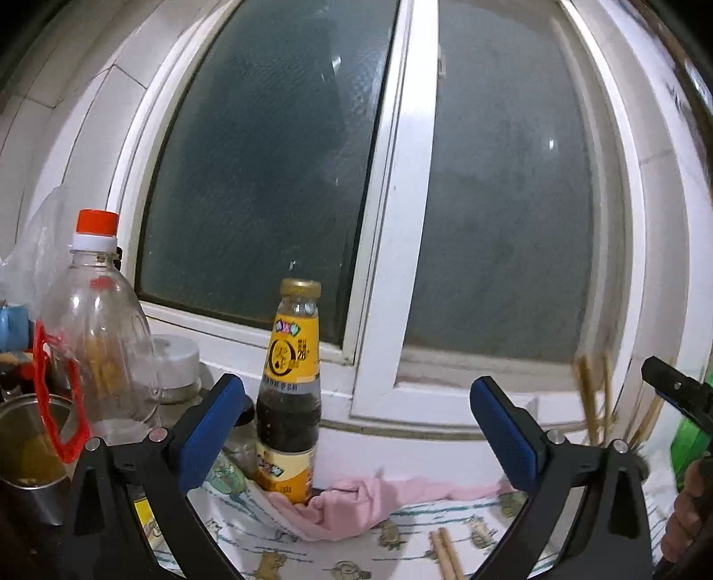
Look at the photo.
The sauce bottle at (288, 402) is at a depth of 19.5 centimeters.
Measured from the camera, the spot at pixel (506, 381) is 27.6 centimeters away.
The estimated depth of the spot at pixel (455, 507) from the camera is 23.1 centimeters.
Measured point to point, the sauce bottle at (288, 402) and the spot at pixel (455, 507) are 23.5 centimeters apart.
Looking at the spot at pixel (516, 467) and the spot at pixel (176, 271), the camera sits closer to the spot at pixel (516, 467).
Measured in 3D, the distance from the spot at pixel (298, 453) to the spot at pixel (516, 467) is 18.7 centimeters.
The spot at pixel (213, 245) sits 29.2 centimeters from the camera.
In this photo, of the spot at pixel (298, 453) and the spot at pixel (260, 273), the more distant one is the spot at pixel (260, 273).
